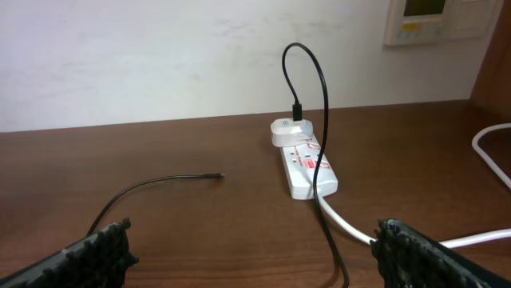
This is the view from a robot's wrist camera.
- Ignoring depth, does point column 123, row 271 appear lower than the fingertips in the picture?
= yes
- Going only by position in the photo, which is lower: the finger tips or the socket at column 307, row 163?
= the finger tips
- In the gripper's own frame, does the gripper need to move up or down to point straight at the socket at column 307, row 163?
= down
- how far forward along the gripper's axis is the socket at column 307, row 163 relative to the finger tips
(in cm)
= 26.7
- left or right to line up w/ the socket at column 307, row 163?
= right
